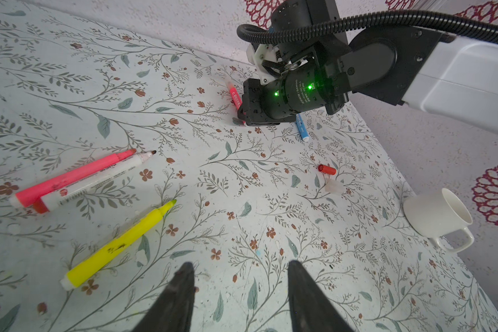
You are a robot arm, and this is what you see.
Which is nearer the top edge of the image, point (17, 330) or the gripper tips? The gripper tips
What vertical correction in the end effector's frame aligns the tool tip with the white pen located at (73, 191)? Down 0.033 m
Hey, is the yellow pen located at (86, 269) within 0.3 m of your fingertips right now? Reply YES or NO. YES
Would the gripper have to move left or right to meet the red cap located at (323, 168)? Right
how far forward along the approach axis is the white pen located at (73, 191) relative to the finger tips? Approx. 0.113 m
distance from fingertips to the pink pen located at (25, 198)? Approx. 0.233 m
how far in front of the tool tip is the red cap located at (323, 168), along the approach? Approx. 0.305 m
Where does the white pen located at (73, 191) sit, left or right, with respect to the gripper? Left
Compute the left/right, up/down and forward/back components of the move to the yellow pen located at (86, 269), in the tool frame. Left 0.145 m, down 0.078 m, forward 0.060 m
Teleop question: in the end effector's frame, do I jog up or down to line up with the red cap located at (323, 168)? Down
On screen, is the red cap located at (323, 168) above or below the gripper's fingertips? Above
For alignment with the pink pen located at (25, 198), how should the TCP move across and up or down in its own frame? Left 0.211 m, down 0.027 m
